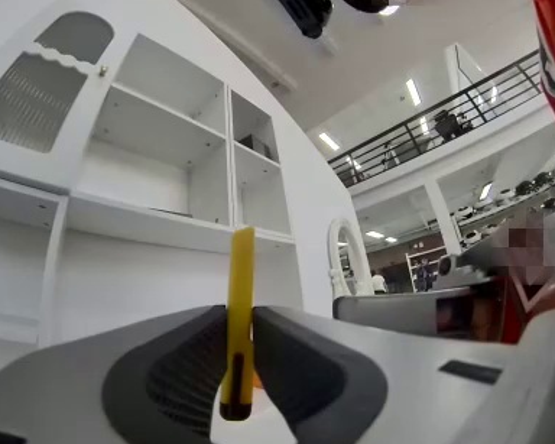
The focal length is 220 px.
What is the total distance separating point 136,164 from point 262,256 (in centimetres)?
58.4

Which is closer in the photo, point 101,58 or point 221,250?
point 101,58

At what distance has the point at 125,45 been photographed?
0.405 metres

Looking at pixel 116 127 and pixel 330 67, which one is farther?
pixel 330 67

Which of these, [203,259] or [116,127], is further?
[203,259]

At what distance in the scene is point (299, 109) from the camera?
4.836 meters

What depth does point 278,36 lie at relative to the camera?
3.627 metres

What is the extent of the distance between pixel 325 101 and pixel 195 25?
160.35 inches

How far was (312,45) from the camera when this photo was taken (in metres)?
3.912

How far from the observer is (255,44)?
367.4 centimetres

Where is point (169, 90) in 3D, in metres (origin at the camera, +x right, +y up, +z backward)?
(-0.422, 0.549, -0.729)

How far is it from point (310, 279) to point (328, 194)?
94.5 cm

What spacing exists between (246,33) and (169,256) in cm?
473.0

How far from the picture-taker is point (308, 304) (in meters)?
1.251

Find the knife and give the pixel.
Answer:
(243, 297)

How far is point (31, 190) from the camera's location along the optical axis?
0.710ft

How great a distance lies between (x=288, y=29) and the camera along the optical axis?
11.506 ft

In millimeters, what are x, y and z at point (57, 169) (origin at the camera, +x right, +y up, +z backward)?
(-379, 87, -251)
